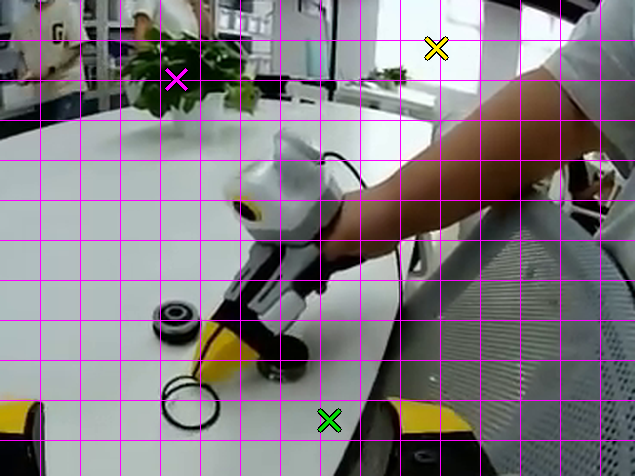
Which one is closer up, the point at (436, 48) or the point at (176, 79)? The point at (176, 79)
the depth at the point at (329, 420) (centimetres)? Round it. 26 centimetres
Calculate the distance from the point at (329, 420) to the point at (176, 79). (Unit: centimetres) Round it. 84 centimetres
